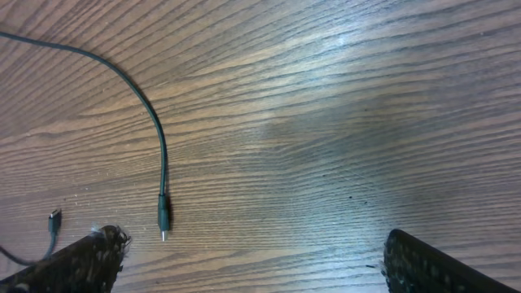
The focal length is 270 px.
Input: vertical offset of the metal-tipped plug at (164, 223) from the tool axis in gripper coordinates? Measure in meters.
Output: down 0.106
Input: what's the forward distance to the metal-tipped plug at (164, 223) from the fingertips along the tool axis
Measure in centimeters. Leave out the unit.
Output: 13.1
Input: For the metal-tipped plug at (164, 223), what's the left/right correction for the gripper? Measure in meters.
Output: left 0.093
